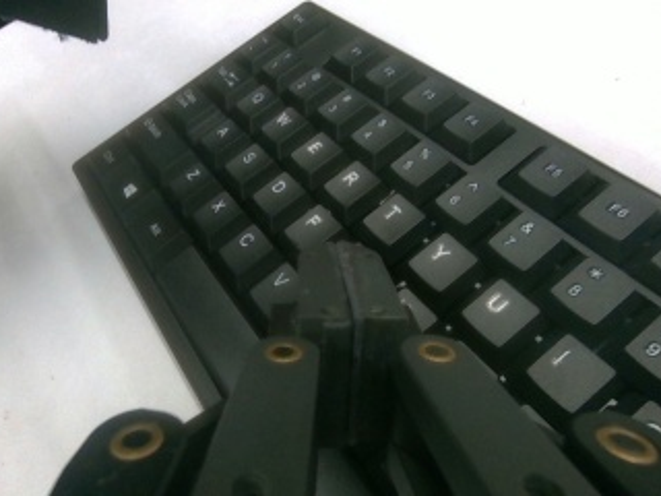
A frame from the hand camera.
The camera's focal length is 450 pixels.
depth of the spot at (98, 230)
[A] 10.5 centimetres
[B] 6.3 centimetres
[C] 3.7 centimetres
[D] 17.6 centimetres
D
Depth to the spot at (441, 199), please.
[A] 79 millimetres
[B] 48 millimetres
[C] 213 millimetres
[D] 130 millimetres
D
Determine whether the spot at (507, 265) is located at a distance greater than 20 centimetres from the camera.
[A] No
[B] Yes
A
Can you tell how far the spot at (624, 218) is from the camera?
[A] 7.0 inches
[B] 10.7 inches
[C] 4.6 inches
C
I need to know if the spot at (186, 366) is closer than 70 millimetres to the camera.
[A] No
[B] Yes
A
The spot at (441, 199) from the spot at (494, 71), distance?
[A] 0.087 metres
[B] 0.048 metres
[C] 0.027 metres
A
